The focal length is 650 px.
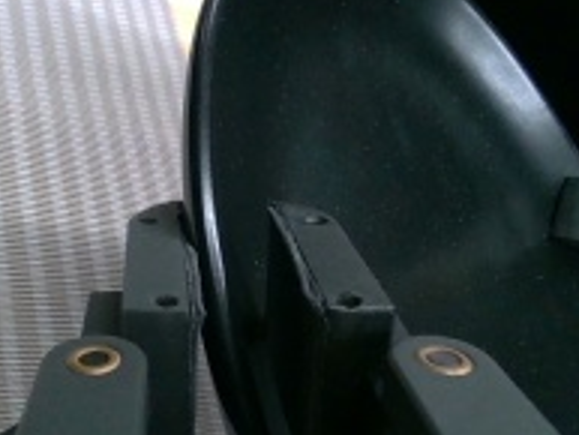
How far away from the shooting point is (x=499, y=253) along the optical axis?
227mm

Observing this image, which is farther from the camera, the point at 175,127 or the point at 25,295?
the point at 175,127

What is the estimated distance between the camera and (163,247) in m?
0.093

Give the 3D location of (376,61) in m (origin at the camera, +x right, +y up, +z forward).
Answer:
(0.027, 0.050, 0.219)

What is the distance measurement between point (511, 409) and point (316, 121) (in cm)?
13.4

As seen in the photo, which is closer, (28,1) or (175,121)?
(28,1)

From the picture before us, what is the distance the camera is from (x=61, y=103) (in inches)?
9.69

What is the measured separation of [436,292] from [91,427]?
15.7 cm

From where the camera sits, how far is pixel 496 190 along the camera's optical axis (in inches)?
9.27

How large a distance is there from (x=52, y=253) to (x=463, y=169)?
14.1cm

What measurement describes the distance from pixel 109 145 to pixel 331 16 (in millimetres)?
103

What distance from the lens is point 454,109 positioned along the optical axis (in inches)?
9.34

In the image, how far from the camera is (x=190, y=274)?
0.090m

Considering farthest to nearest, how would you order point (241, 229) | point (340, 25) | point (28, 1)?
1. point (28, 1)
2. point (340, 25)
3. point (241, 229)

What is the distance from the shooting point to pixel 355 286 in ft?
0.277

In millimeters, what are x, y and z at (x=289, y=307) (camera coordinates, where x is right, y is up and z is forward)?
(0, -12, 92)

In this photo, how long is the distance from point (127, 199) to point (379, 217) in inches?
4.01

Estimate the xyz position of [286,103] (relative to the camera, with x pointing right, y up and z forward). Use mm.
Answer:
(-2, 32, 184)

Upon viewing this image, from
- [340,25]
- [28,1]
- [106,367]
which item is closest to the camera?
[106,367]

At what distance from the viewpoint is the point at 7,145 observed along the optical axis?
21.7cm

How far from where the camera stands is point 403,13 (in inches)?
9.04

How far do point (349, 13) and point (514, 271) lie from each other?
0.325 feet

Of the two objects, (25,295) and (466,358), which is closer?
(466,358)
